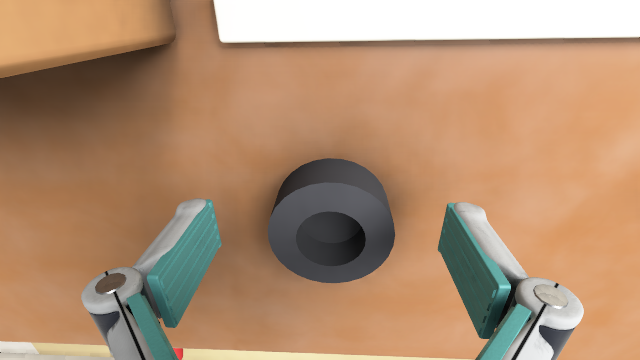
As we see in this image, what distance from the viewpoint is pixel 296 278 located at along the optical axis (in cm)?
21.5

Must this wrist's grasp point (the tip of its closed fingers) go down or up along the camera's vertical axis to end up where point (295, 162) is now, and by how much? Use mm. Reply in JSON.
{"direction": "up", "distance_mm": 28}

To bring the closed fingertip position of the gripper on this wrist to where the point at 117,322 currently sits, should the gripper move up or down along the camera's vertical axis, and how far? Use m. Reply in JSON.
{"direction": "down", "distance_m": 0.021}

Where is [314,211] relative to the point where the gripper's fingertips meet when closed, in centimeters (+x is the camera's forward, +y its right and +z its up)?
(1.7, -0.6, 0.3)

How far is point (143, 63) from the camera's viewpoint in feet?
0.494

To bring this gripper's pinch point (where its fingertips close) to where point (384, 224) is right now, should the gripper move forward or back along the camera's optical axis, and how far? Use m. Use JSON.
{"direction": "forward", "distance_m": 0.020}

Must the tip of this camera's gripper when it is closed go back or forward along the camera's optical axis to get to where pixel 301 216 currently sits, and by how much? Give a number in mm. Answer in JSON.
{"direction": "forward", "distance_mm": 19}

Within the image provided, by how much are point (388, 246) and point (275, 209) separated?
0.062m

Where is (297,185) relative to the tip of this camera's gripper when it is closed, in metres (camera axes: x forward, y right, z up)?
(0.018, -0.014, 0.016)

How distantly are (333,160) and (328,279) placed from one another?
0.221 feet

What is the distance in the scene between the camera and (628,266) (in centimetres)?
19.5

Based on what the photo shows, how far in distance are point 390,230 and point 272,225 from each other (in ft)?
0.197

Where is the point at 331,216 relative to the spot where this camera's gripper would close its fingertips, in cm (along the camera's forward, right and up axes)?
(4.1, 0.3, -0.2)

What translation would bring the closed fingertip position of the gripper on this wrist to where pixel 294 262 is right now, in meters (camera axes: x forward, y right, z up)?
(0.035, -0.017, -0.026)

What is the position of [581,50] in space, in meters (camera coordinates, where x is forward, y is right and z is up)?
(0.138, 0.116, 0.057)

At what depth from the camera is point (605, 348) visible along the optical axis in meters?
0.234

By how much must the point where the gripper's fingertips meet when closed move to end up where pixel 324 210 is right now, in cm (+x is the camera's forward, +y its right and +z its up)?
(1.7, -0.1, 0.4)

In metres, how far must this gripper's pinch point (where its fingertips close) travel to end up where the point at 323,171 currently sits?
0.032

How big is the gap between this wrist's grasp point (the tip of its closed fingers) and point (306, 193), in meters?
0.021

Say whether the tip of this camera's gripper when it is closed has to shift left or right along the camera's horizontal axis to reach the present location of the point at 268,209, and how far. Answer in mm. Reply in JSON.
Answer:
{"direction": "left", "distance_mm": 34}
